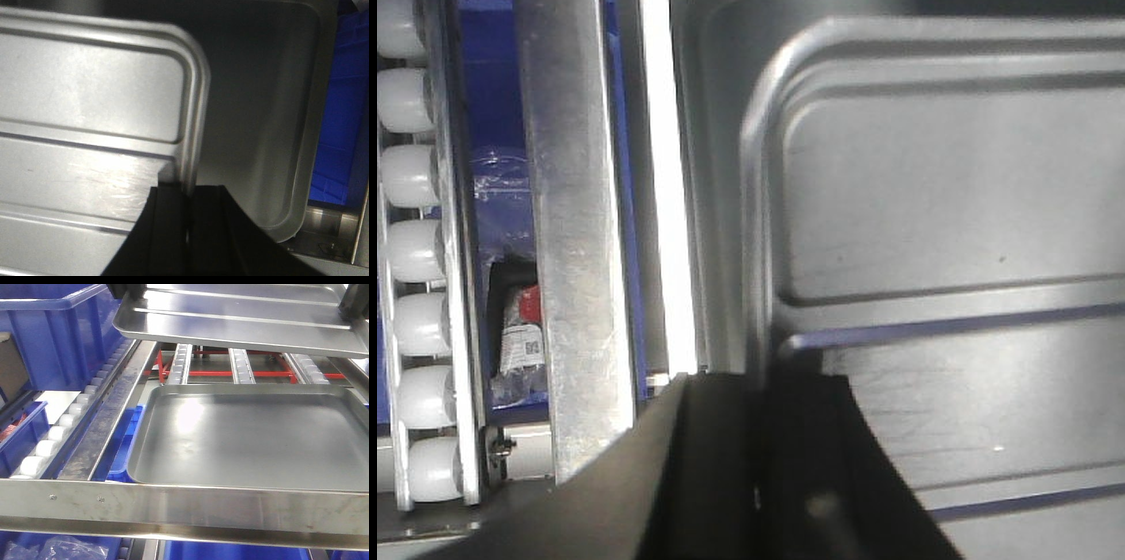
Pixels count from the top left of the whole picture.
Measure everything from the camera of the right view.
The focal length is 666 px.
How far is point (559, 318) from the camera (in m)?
0.283
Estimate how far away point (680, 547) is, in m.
0.074
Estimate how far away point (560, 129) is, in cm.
28.8
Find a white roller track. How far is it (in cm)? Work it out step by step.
Location: (409, 253)
Opposite edges: (412, 221), (417, 282)
Span in pixels = √((417 - 412)² + (282 - 221)²) = 61 px
Physical span ≈ 3.0 cm
Distance = focal length · physical span / span in pixels = 666 · 3.0 / 61 = 32.8 cm
